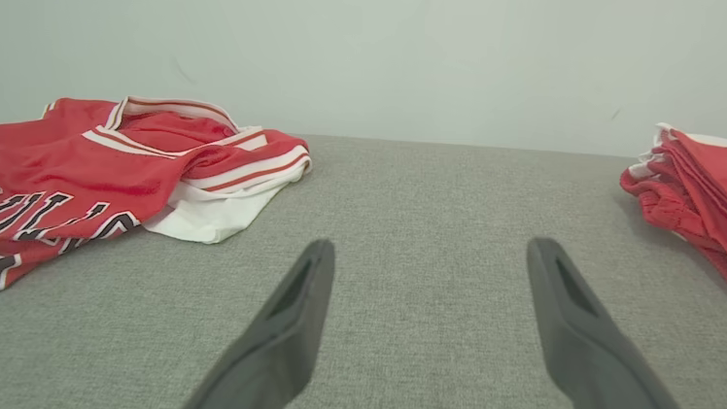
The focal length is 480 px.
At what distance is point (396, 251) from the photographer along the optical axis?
1.002 feet

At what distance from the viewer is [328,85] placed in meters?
0.665

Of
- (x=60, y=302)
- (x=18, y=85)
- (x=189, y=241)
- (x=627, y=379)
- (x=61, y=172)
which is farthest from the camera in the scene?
(x=18, y=85)

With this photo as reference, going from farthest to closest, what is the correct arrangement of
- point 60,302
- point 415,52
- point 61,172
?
1. point 415,52
2. point 61,172
3. point 60,302

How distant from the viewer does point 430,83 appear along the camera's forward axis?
25.31 inches

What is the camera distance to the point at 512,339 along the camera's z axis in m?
0.238

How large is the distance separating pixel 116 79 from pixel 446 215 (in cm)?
56.7

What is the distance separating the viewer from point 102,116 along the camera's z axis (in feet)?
1.546

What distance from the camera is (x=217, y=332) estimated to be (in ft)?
0.836

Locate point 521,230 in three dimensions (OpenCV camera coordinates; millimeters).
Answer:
(111, 18, 321)

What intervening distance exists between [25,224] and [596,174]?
440 mm

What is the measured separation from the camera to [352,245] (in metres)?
0.313

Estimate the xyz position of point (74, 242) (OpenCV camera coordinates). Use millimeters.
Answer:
(-182, 25, 322)

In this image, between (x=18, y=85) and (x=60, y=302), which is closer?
(x=60, y=302)

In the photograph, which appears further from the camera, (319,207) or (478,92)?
(478,92)

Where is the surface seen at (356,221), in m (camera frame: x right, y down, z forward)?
(-0.004, 0.013, 0.337)

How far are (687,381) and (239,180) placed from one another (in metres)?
0.313

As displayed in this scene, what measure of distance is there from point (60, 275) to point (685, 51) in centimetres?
70.2

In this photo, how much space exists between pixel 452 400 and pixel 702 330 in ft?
0.496

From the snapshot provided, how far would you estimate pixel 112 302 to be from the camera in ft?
0.918

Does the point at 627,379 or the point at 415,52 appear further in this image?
the point at 415,52

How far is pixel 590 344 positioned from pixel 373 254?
0.234 metres

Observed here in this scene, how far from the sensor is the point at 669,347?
22.8 cm
